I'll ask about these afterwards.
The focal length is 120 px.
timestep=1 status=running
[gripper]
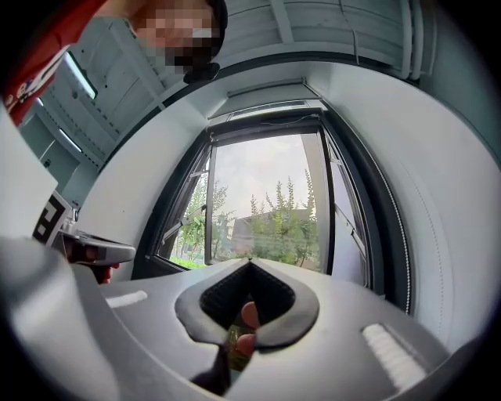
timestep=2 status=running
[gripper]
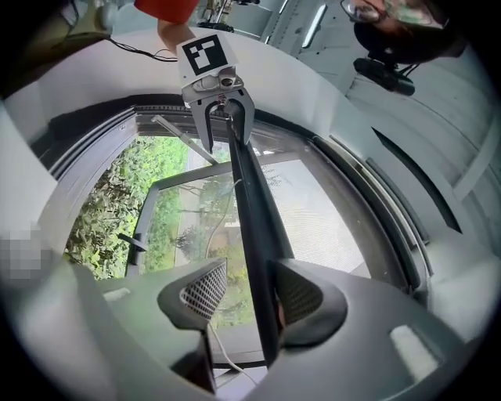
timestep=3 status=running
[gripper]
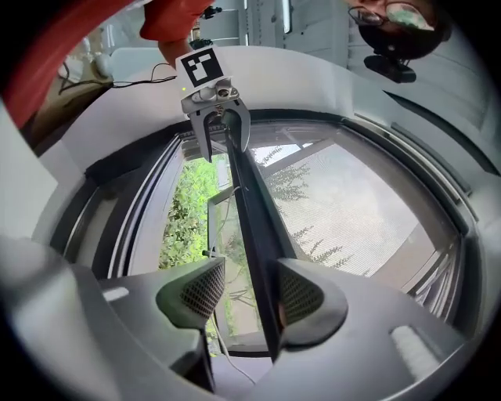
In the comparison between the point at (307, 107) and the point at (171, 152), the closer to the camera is the point at (171, 152).
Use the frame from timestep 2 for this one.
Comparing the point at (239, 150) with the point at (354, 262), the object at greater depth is the point at (354, 262).
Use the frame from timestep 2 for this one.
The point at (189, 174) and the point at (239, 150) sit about 427 mm from each other.
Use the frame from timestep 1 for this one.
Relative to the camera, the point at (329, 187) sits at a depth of 490 mm.
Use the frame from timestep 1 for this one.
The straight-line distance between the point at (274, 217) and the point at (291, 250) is 189 mm.
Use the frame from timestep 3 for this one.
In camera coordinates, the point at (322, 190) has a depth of 419 mm.
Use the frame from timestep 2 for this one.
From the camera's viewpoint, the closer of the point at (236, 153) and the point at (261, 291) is the point at (261, 291).
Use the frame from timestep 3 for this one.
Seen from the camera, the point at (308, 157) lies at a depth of 539 mm.
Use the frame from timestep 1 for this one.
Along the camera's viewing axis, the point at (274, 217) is 590 mm out.
